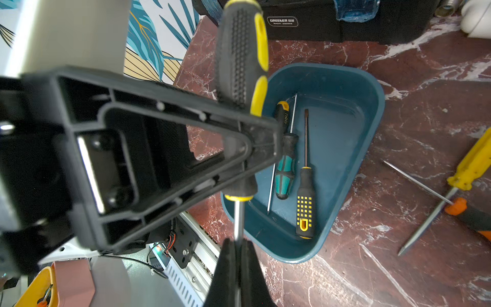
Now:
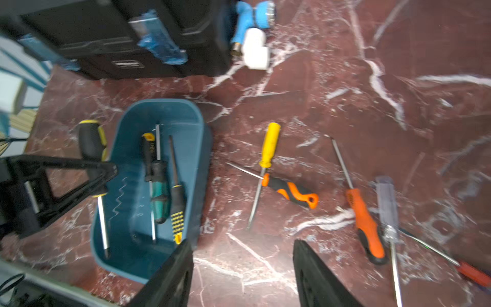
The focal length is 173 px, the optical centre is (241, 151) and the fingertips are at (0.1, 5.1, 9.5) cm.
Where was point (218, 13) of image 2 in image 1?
out of view
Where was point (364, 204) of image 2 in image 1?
out of view
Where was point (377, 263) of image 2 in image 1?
out of view
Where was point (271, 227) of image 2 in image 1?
[441, 271]
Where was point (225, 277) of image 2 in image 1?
[346, 291]
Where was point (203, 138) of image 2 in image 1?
[378, 123]
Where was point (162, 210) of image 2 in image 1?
[288, 187]
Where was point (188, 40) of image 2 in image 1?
out of view
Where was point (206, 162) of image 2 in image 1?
[363, 154]
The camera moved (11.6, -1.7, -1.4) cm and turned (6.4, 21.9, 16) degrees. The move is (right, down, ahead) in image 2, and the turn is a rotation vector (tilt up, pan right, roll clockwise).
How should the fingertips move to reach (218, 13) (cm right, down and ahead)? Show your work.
Same point in image 1: out of view, so can't triangulate
Depth by eye ≈ 23.8 cm
Right of the camera ≈ -3.1 cm
Down from the camera ≈ -17.6 cm
From the fingertips = (right, down, depth) − fingertips = (-3.1, -17.6, 23.8) − (0.1, 5.1, 9.5) = (-3.2, -22.7, 14.3) cm
Between the fingers? no
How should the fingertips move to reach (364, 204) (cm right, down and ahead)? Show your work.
Same point in image 1: out of view, so can't triangulate
Depth by eye ≈ 22.1 cm
Right of the camera ≈ 15.8 cm
Down from the camera ≈ 6.4 cm
From the fingertips = (right, down, depth) − fingertips = (15.8, 6.4, 22.1) − (0.1, 5.1, 9.5) = (15.7, 1.3, 12.6) cm
Between the fingers? no
